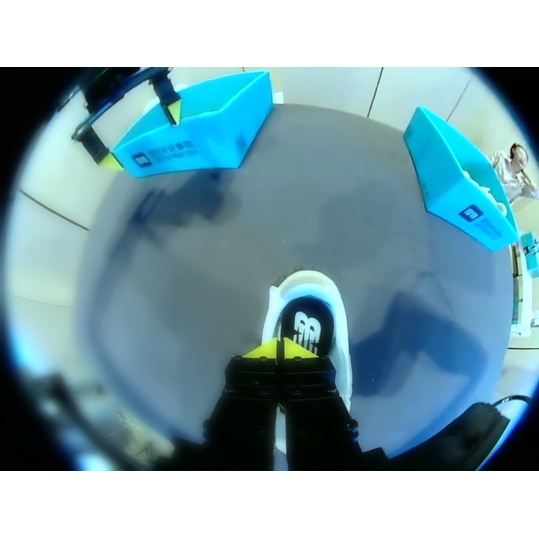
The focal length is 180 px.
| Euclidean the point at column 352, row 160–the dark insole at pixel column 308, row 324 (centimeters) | 34 |
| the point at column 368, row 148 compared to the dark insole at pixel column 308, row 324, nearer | dark insole at pixel column 308, row 324 |
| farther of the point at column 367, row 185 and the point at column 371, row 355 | point at column 367, row 185 |
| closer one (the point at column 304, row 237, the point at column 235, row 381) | point at column 235, row 381 |
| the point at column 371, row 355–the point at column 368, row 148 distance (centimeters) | 44 |
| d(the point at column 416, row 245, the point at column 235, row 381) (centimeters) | 35 |
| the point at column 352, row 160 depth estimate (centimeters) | 30 |
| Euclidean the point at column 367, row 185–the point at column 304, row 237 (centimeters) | 18 |
